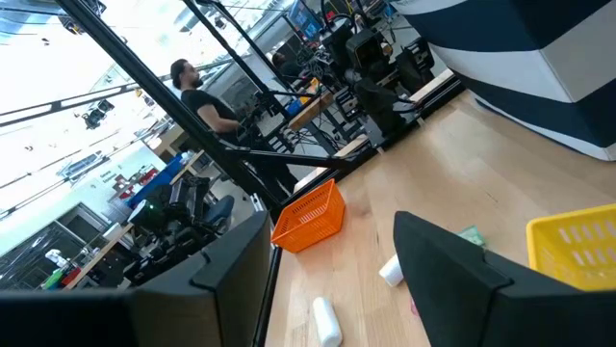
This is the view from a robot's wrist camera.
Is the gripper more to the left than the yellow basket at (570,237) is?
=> Yes.
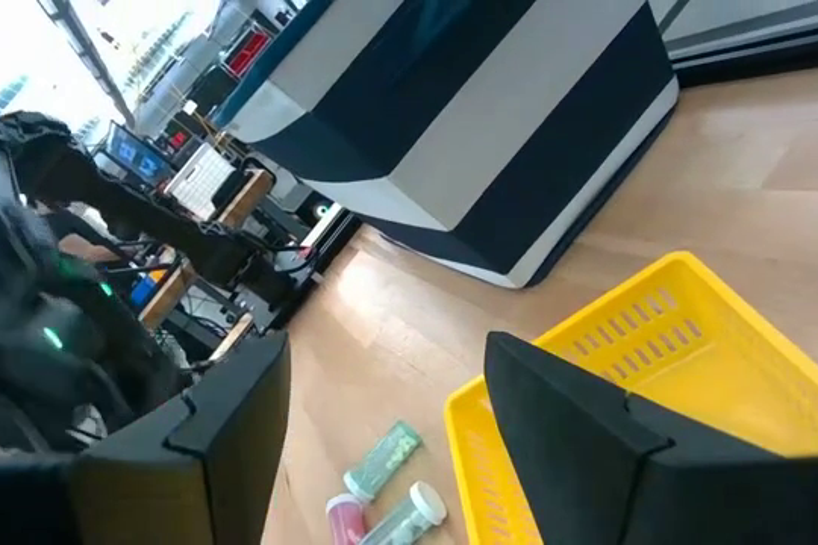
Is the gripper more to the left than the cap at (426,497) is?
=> Yes.
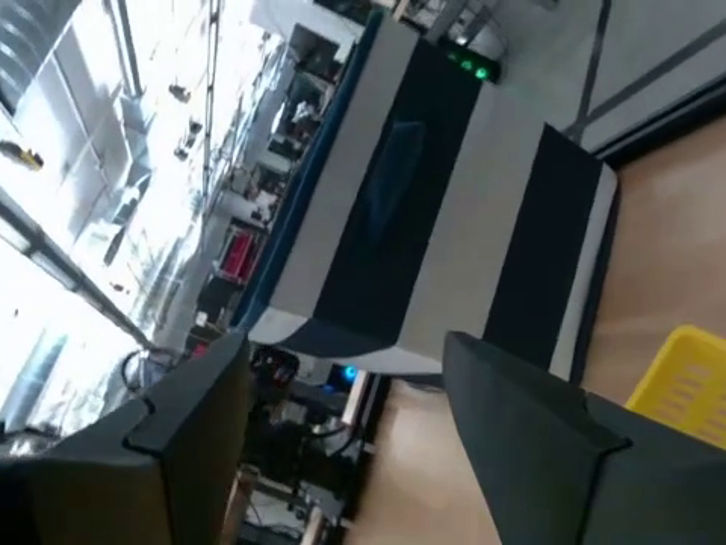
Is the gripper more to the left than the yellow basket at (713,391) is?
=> Yes.
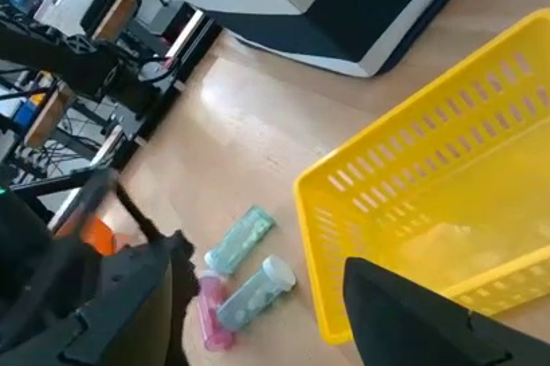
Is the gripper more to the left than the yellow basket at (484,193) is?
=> Yes.
